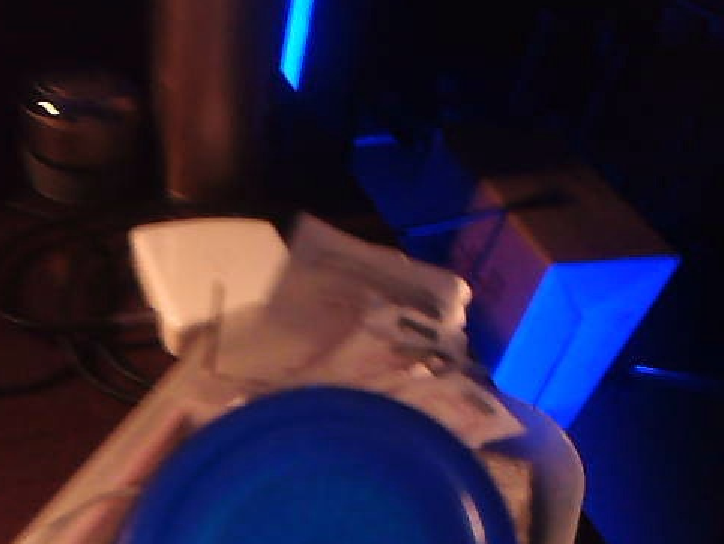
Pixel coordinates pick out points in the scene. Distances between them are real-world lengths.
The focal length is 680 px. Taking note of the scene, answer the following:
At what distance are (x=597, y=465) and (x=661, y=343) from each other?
33.6 cm

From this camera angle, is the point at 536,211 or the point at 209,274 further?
the point at 536,211

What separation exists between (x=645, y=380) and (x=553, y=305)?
968mm

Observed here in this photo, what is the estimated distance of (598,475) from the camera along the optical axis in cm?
112.9

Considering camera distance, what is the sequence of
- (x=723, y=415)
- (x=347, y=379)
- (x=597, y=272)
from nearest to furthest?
(x=347, y=379) → (x=597, y=272) → (x=723, y=415)

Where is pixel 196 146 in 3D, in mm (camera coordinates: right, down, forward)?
(-95, -72, 404)

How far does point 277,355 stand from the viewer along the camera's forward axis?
0.794 feet

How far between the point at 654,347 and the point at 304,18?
39.23 inches

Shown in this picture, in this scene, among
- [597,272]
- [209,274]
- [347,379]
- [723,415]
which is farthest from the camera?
[723,415]

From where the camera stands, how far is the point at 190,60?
370mm

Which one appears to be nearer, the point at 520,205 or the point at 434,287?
the point at 434,287

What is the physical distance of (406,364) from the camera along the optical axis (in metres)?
0.239

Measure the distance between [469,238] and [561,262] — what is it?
85 mm

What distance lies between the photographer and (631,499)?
43.46 inches

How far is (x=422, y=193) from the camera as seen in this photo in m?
0.549

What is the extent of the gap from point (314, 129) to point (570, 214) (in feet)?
0.667

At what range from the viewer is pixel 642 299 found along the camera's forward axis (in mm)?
475

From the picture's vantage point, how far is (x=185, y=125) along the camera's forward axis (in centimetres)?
39.5

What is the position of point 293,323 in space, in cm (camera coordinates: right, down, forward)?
(-2.5, 1.9, 24.6)

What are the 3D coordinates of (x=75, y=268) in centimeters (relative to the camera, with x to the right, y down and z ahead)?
(-15.2, -0.2, 37.5)

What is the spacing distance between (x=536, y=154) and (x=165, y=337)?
321 millimetres

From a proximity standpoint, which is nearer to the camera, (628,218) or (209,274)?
(209,274)

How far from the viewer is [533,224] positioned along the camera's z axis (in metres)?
0.452
